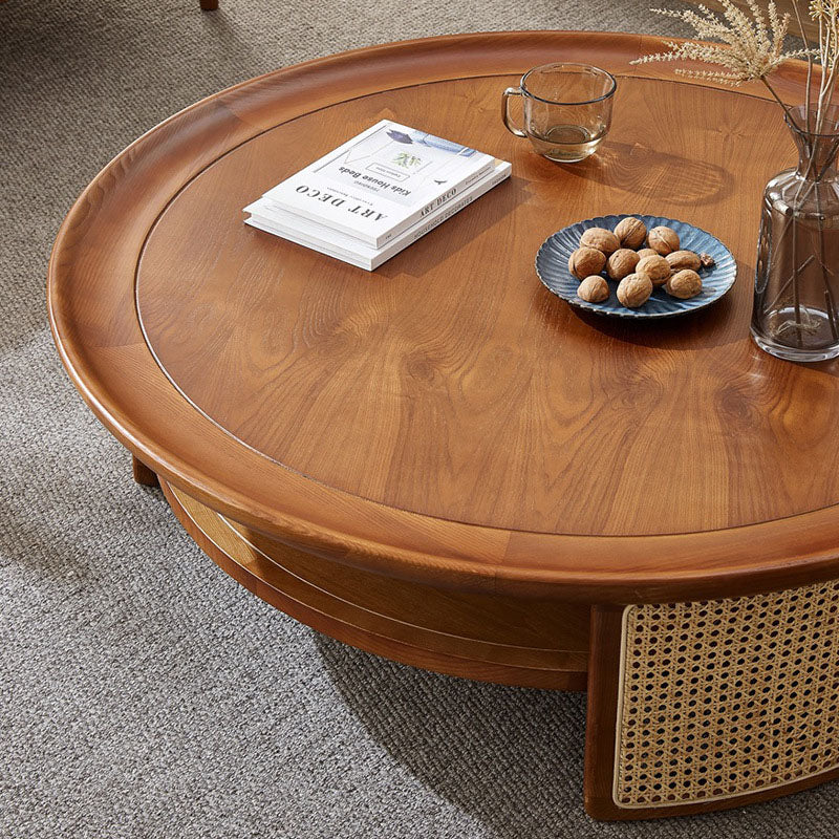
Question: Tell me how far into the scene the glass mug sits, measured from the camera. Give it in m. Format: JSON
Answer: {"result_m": 1.79}

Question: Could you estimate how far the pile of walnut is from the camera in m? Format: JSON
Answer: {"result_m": 1.61}

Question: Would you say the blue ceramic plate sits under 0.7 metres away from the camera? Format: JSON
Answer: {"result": false}

